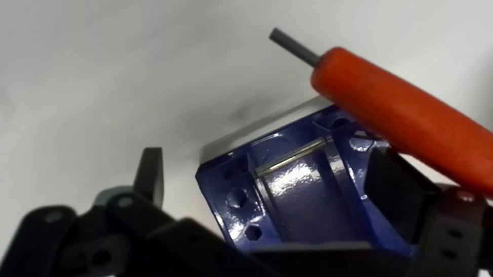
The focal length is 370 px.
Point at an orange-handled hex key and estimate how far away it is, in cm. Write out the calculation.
Pixel: (426, 128)
Edge pixels: (384, 138), (414, 85)
Span in the image = sqrt((414 - 384)**2 + (138 - 85)**2) = 61 px
True span ~ 2.0 cm
Distance = focal length * true span / span in the image = 370 * 2.0 / 61 = 12.1 cm
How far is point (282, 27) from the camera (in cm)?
25.3
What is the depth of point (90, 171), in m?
0.281
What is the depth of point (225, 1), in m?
0.256
